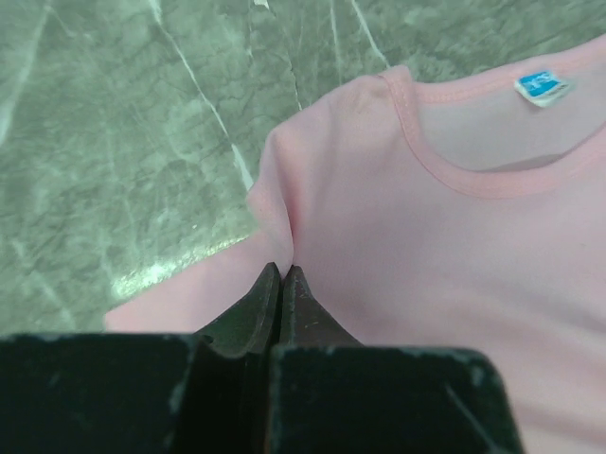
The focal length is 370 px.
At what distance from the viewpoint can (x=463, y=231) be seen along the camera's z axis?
0.538 feet

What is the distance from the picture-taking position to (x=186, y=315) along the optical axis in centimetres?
17.4

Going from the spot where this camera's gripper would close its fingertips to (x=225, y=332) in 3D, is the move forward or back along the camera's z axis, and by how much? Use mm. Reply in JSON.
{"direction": "back", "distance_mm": 69}

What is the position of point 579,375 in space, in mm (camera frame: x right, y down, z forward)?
(125, 66, 165)

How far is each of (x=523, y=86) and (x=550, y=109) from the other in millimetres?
18

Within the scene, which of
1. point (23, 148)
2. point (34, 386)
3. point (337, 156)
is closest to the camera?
point (34, 386)

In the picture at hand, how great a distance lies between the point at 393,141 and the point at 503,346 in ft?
0.341

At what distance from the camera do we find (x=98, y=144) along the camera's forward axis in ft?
0.660

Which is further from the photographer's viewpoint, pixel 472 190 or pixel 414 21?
pixel 414 21

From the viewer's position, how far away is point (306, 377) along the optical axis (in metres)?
0.032

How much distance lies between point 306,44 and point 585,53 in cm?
15.0

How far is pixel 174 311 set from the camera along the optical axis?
0.178m

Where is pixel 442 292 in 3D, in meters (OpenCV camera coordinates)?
(0.062, 0.028, 0.162)

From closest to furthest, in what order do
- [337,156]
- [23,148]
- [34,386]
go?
[34,386]
[337,156]
[23,148]

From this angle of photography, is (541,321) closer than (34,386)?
No

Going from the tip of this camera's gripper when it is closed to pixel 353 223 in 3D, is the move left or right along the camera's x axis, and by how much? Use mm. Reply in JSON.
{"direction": "right", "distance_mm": 29}

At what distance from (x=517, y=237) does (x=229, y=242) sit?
0.141 m

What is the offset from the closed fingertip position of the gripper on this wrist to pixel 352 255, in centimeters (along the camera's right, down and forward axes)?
(2.8, -0.6, 1.4)

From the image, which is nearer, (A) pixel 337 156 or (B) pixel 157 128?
(A) pixel 337 156

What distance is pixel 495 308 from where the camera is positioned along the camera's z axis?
16.2 centimetres

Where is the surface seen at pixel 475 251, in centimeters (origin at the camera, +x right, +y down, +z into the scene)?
(7.7, 1.0, 16.3)

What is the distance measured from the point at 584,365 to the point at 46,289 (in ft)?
0.889

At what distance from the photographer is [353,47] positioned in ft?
0.669

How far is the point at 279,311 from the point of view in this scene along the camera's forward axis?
0.331ft

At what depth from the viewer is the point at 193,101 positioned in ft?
0.663

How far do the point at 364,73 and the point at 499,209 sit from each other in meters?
0.102

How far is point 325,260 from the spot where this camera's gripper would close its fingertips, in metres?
0.022
